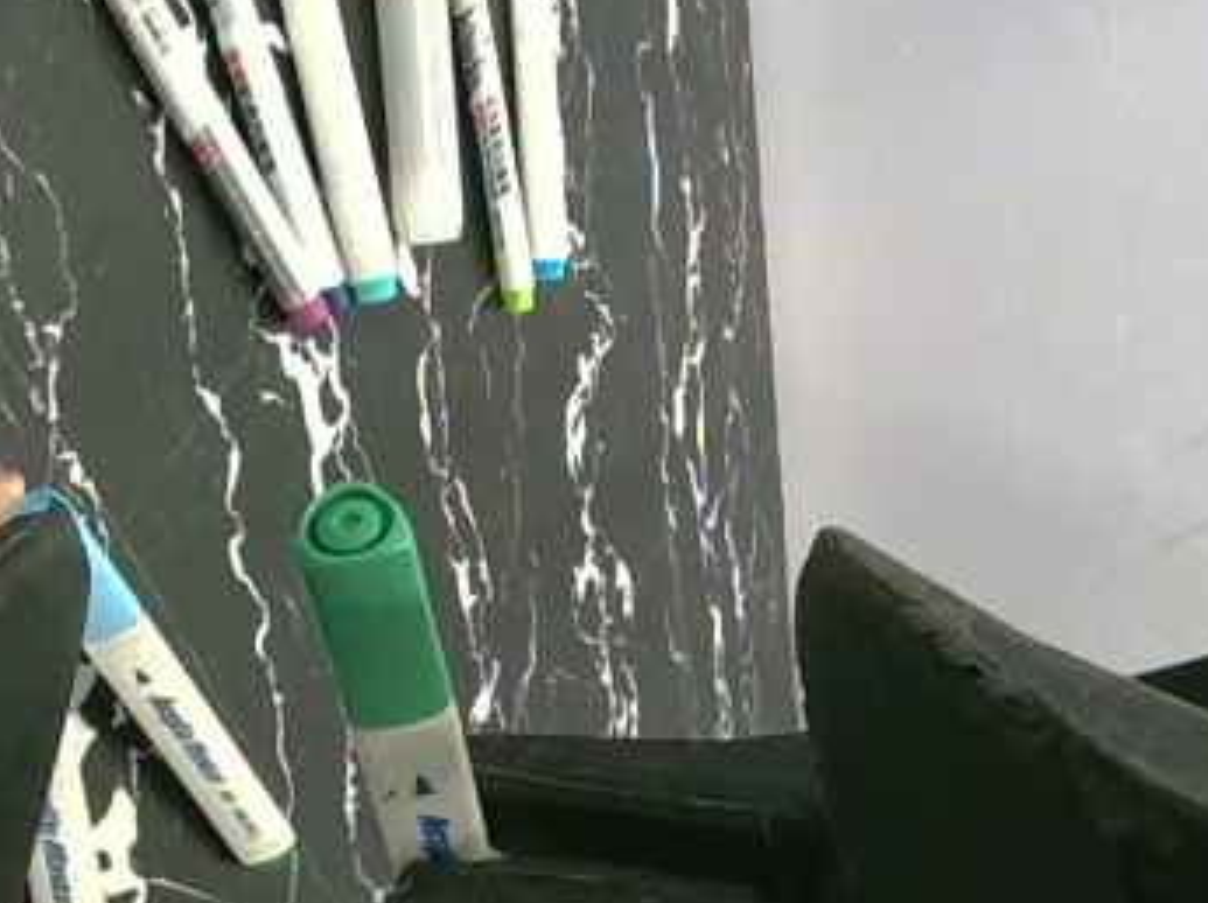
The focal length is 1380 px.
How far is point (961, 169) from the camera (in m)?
0.662
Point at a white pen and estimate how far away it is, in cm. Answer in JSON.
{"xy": [243, 40], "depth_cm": 30.1}
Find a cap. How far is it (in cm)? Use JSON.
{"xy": [358, 572], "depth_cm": 14.0}
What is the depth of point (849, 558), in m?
0.131
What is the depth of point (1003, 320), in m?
0.667
